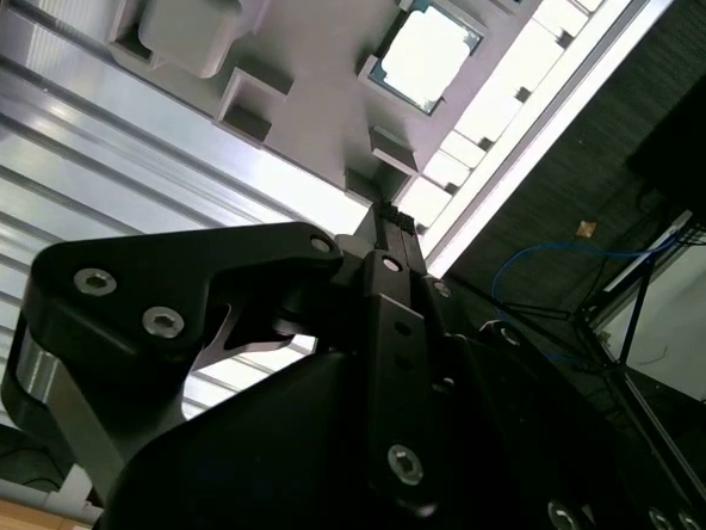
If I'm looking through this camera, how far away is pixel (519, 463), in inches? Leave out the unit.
2.9
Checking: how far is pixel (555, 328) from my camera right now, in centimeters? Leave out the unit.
140.5
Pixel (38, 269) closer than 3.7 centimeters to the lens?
No.
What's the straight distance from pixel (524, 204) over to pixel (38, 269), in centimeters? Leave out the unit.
123.8
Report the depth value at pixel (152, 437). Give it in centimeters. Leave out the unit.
7.0
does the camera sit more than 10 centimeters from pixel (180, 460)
No.
